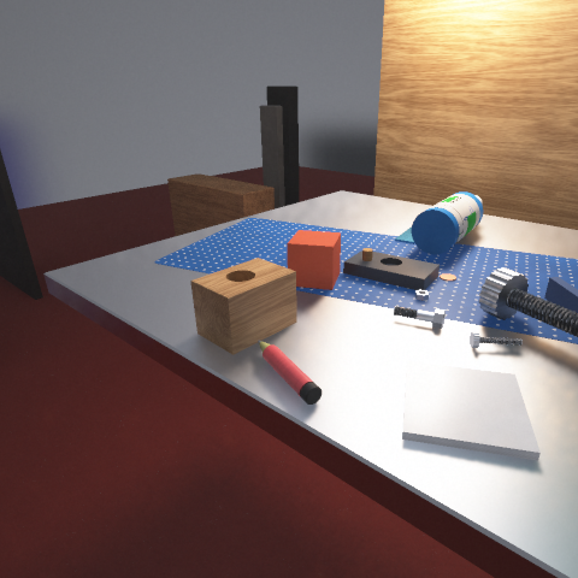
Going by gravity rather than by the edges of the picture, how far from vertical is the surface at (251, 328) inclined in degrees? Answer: 0
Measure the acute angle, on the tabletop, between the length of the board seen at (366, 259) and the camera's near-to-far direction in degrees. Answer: 54
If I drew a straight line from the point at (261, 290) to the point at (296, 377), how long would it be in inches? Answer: 3.6
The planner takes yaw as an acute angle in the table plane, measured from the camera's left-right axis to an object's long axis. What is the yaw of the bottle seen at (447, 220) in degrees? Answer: 53
